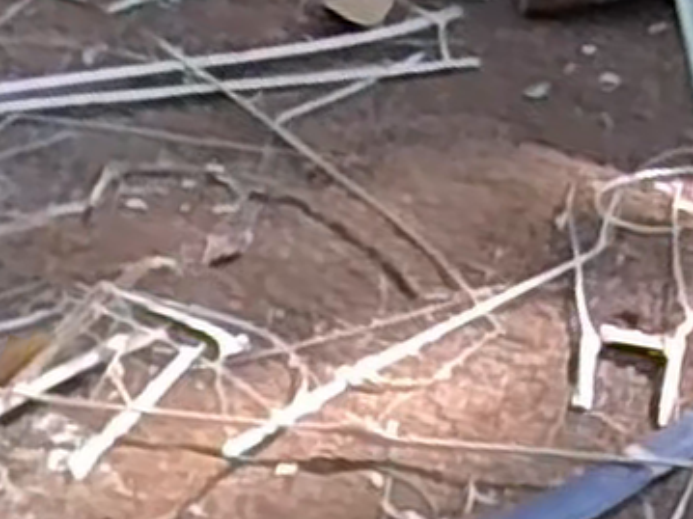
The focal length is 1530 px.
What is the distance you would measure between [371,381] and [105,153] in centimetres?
32.2

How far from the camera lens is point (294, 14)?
4.483ft

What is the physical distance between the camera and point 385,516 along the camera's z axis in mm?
903

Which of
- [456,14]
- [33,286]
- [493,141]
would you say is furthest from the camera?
[456,14]

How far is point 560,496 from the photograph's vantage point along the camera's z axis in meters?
0.911

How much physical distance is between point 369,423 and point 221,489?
0.102 meters

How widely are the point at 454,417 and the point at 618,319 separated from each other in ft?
0.486

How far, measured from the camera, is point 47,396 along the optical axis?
993 millimetres

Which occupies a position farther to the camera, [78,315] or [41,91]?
[41,91]

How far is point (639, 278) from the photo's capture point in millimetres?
1067

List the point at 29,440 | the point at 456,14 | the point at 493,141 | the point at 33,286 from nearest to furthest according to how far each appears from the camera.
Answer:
the point at 29,440
the point at 33,286
the point at 493,141
the point at 456,14

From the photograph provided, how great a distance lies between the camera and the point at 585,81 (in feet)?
4.186

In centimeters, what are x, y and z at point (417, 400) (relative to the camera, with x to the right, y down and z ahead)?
(4.6, 9.1, 98.4)

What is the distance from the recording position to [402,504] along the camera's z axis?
0.909m

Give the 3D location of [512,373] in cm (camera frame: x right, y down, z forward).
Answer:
(10.9, 7.5, 100.0)

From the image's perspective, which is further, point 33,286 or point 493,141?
point 493,141

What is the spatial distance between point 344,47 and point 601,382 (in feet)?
1.475

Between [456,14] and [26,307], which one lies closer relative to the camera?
[26,307]

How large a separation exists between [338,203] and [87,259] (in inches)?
7.43

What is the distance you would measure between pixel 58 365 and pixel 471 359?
26.6 centimetres

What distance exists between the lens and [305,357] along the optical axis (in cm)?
101.8

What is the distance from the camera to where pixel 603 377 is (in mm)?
995

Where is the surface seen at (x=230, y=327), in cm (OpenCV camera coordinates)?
(-7.7, 4.5, 104.2)
